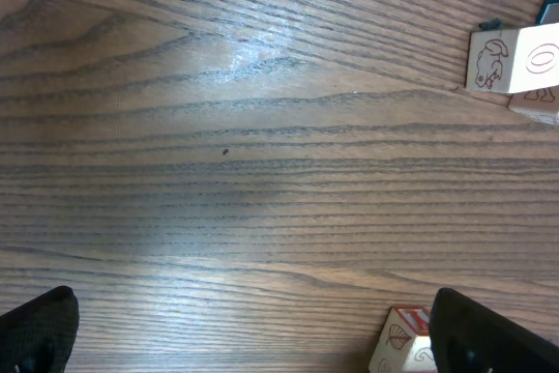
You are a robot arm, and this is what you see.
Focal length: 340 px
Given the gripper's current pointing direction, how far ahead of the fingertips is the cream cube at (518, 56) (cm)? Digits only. 10.2
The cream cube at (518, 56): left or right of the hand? right
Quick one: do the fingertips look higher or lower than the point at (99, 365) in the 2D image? higher
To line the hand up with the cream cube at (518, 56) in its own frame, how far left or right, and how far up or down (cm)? 13.1 right, then 5.8 up
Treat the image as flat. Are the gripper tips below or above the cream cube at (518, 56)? below
